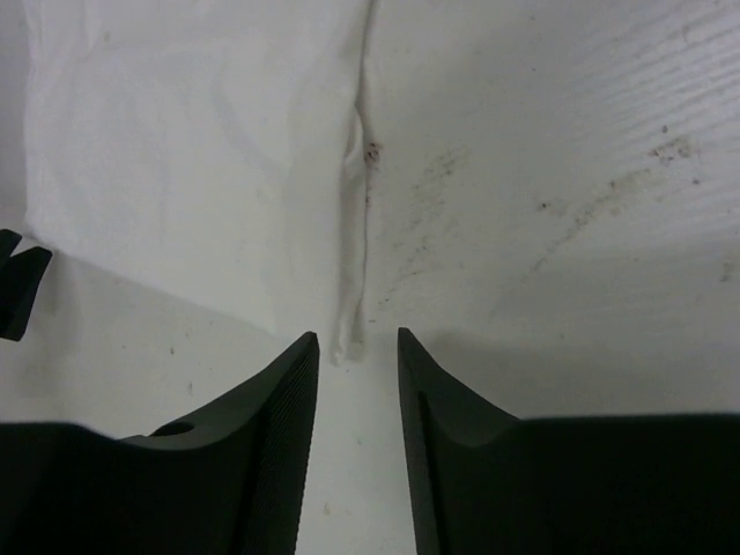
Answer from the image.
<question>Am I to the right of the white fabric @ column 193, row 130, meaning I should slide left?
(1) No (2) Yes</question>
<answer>2</answer>
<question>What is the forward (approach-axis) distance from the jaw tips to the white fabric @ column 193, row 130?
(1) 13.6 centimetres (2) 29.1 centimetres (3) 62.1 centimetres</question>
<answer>1</answer>
